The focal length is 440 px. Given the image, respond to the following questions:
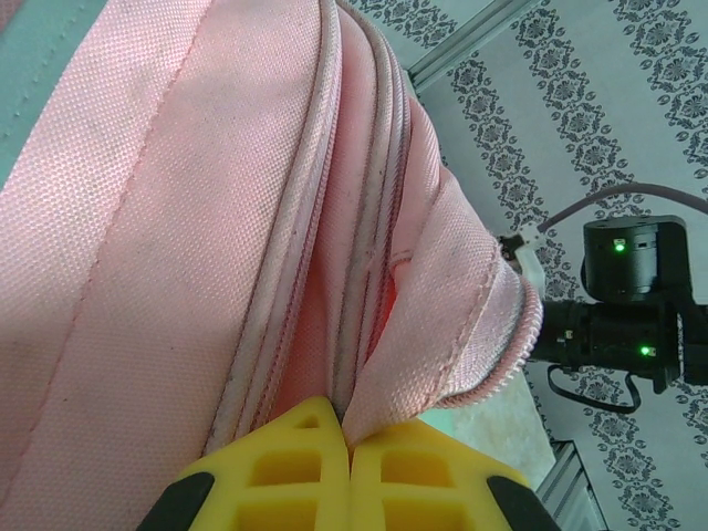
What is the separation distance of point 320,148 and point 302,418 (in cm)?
6.4

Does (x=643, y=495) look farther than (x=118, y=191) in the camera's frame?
Yes

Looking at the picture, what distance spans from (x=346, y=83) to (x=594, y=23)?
75.1cm

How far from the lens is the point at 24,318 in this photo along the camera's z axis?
9.1 centimetres

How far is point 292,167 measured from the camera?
0.108 m

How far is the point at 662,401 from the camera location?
650 mm

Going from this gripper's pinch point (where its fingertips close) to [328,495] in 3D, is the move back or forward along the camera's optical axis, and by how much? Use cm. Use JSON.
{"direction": "back", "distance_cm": 3.5}

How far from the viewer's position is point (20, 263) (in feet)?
0.295

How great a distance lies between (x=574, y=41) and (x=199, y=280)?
80.1cm

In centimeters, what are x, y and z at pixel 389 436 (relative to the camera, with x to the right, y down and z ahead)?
(0.8, 2.9, 7.6)

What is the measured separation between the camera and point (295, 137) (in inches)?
4.35

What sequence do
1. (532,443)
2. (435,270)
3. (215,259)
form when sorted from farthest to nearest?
(532,443) → (215,259) → (435,270)

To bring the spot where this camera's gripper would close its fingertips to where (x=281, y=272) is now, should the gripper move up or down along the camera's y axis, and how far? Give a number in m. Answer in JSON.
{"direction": "up", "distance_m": 0.033}

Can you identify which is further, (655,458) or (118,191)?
(655,458)

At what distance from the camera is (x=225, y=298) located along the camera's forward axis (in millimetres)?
99

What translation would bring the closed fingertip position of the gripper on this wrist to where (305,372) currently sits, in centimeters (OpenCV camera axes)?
(-1.0, -1.1, 0.6)

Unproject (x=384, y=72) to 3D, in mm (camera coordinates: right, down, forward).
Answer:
(10, -51, 113)

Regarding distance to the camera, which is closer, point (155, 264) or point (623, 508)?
point (155, 264)

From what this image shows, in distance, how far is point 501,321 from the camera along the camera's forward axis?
7.7 centimetres

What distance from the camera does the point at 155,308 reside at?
0.096 meters

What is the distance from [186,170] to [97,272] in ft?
0.101

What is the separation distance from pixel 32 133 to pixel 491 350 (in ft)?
0.336

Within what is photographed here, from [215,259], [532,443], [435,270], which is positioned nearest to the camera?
[435,270]

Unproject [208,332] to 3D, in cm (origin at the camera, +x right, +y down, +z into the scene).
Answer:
(-3.1, 1.4, 9.7)

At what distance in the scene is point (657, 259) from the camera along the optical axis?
0.320 meters

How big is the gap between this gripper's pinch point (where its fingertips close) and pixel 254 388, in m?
0.023

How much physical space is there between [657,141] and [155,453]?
2.509 ft
